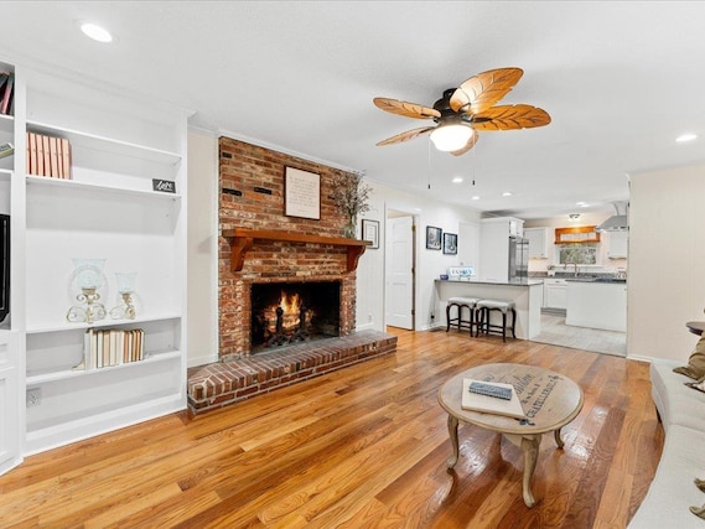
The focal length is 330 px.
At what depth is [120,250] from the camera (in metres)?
2.57

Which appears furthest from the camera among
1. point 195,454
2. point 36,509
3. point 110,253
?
point 110,253

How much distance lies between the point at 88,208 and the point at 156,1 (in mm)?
1594

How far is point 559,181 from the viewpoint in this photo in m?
4.92

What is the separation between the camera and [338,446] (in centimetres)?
221

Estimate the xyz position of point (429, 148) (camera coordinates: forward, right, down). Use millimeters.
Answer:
(3580, 834, -1270)

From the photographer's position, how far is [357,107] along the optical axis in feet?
8.63

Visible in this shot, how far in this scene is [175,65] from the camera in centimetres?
208

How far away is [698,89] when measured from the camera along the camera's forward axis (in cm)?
230

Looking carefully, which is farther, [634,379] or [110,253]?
[634,379]

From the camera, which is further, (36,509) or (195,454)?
(195,454)

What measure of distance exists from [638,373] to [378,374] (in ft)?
9.76

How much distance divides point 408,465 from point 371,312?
303 cm

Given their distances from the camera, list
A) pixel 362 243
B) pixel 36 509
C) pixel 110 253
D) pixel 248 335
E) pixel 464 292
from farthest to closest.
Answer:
pixel 464 292, pixel 362 243, pixel 248 335, pixel 110 253, pixel 36 509

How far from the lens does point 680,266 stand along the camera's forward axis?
4044mm

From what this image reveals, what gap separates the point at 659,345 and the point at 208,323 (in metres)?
5.39

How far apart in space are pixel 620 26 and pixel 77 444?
409 centimetres

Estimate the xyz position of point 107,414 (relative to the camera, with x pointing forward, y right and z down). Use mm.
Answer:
(2408, -1826, 1114)

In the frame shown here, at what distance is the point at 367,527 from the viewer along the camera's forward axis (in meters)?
1.55

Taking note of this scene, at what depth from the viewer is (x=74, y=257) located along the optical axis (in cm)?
236

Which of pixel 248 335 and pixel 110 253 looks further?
pixel 248 335

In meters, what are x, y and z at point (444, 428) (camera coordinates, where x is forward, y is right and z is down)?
(2.47, 0.69, 1.23)

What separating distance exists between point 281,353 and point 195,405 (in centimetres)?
107
